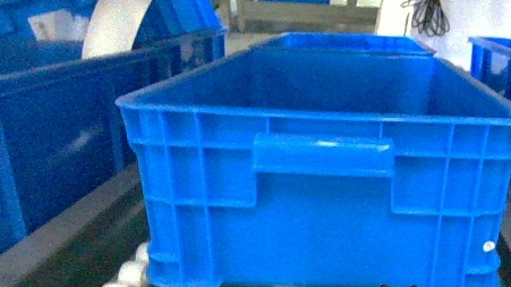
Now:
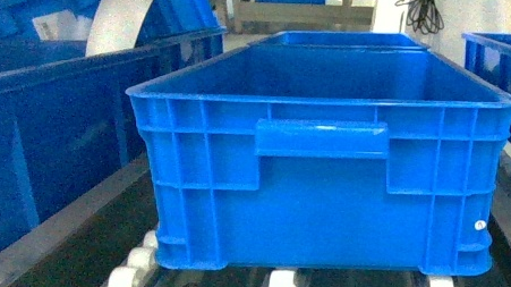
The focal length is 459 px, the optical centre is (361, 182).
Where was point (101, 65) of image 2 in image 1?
[96, 68]
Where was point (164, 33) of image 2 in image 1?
[164, 34]
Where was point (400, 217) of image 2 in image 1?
[404, 237]
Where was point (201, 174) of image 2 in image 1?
[194, 189]
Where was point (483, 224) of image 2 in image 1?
[492, 245]
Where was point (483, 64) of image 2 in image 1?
[489, 69]
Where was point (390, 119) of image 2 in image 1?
[396, 135]
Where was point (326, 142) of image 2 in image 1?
[328, 159]
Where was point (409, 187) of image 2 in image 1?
[415, 207]
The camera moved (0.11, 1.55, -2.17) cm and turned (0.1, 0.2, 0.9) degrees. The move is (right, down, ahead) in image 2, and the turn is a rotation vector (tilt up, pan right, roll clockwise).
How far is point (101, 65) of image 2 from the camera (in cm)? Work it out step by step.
Match in image 1: (96, 68)
Lens distortion: small
Corrected for the turn = (96, 68) rotated by (-0.1, -0.2, -0.9) degrees = (92, 73)
Parallax in x = 92 - 101 = -9 px, too small to triangulate
Depth by eye ≈ 57.3 cm
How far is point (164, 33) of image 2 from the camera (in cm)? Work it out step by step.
Match in image 1: (164, 34)
Lens distortion: small
Corrected for the turn = (164, 34) rotated by (-0.1, -0.2, -0.9) degrees = (160, 38)
Parallax in y = 38 - 33 = 5 px, too small to triangulate
Depth by eye ≈ 82.8 cm
